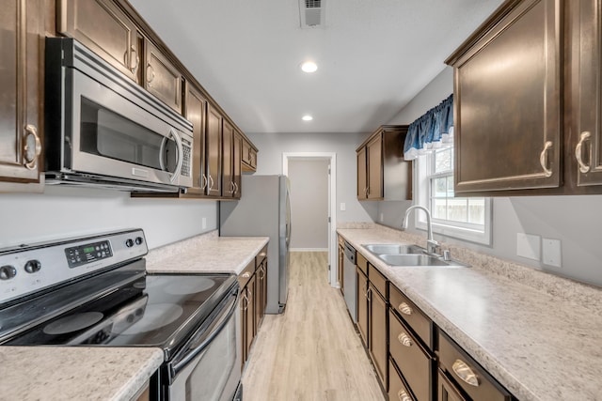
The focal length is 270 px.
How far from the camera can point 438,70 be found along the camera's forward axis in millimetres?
2289

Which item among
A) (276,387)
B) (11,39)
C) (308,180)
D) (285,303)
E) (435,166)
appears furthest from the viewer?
(308,180)

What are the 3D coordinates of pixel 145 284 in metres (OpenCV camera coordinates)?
(-0.81, 0.44, 1.40)

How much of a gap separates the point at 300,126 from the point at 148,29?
9.00 feet

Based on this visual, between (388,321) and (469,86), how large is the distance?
1.40m

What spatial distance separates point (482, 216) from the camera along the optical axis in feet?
6.27

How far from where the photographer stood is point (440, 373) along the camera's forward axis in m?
1.04

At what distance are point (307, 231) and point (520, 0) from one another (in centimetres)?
618

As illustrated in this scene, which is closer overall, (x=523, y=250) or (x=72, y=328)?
(x=72, y=328)

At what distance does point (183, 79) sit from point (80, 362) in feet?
5.05

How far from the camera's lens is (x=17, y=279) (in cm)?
84

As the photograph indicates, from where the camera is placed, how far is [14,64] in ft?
2.23

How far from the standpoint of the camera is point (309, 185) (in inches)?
274

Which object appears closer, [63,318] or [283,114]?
[63,318]

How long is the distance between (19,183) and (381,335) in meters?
1.95

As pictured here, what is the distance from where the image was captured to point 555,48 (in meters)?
0.87

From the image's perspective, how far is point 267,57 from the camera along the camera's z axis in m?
2.06

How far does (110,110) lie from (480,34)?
157cm

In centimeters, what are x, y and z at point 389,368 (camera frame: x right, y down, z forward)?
(54, 103, 164)

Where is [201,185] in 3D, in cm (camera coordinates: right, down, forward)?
(-71, -11, 192)

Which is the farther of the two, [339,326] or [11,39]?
[339,326]

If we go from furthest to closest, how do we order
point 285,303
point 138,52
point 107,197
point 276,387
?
point 285,303, point 276,387, point 107,197, point 138,52

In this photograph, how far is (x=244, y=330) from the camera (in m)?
1.97
